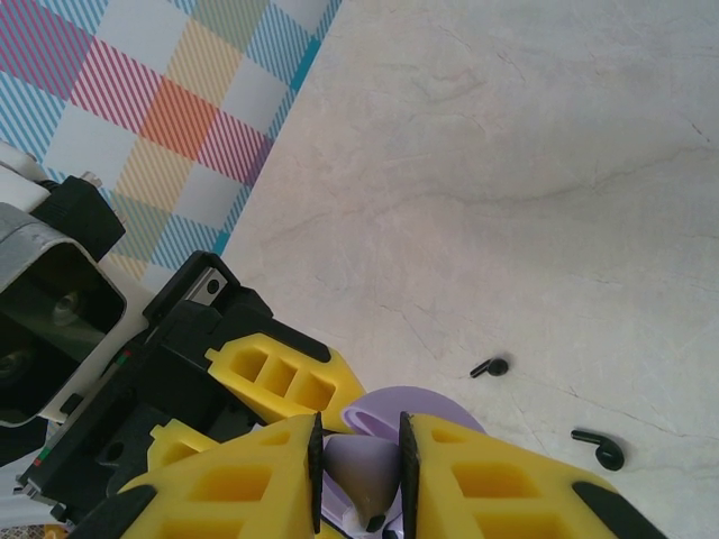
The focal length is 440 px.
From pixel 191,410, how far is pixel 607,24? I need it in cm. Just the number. 41.0
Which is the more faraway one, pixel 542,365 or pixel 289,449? pixel 542,365
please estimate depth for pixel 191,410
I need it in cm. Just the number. 16.0
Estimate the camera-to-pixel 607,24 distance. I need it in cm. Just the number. 35.2
